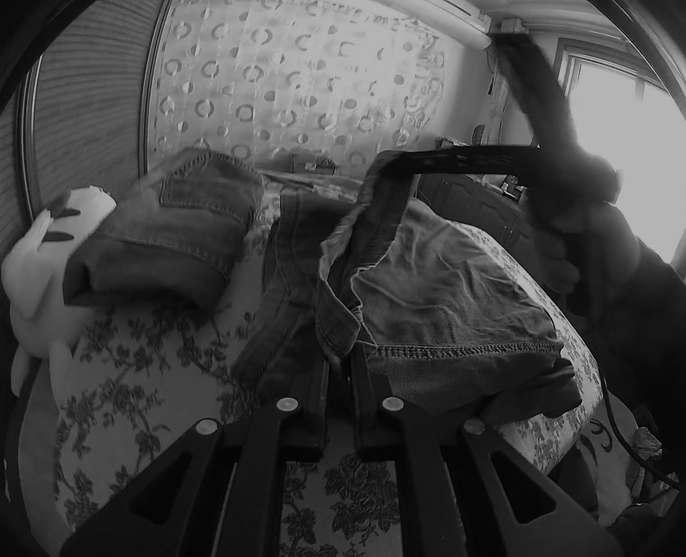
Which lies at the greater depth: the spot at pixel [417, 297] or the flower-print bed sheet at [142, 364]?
the spot at pixel [417, 297]
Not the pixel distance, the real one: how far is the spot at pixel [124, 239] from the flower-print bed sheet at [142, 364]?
roughly 9.5 centimeters
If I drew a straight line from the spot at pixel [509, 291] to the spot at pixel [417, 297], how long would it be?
roughly 12.8 centimeters
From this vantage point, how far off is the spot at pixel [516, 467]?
roughly 4.4 centimeters
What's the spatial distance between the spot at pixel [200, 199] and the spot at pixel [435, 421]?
roughly 27.3 centimeters
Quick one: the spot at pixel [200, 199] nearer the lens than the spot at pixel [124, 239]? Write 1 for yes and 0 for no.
0
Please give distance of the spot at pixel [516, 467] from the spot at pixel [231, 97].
roughly 212.9 centimeters
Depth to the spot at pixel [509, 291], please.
roughly 25.3 centimeters
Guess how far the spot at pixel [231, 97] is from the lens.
roughly 142.0 centimeters
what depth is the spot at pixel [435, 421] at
roughly 6.9 centimeters
